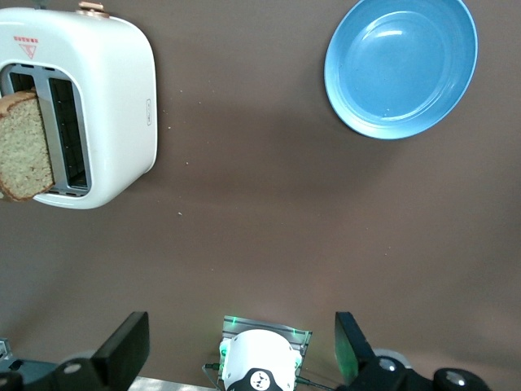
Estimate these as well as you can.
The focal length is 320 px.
State whether the toaster lies to the right or left of the blue plate at (403, 65) as seen in the image. left
Should the gripper be moved down or up in the picture so that it moves away from the blue plate at (403, 65)? down
